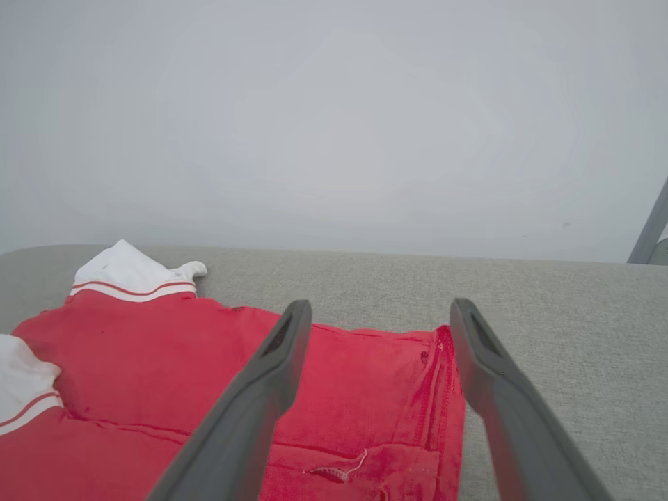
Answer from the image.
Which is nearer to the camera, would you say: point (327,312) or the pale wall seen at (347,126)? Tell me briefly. Point (327,312) is nearer the lens.
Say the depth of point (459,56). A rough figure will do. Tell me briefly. It's about 37 centimetres away.
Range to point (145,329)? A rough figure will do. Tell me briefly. It's roughly 33 centimetres from the lens.
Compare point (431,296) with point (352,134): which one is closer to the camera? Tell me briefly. Looks like point (431,296).
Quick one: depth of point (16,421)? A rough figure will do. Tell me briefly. Depth: 28 centimetres.
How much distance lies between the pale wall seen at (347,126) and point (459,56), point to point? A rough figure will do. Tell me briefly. Looks like 16 centimetres.
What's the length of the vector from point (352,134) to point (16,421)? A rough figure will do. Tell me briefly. Looks like 43 centimetres.
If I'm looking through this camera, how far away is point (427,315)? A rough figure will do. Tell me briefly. 31 centimetres from the camera.
